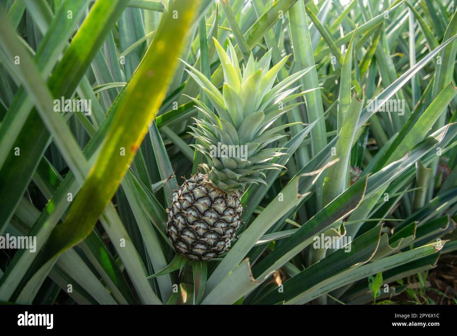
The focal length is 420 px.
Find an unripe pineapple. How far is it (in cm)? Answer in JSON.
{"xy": [224, 170], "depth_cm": 59.9}
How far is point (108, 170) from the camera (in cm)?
44.0
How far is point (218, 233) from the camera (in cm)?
61.2
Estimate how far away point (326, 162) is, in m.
0.657
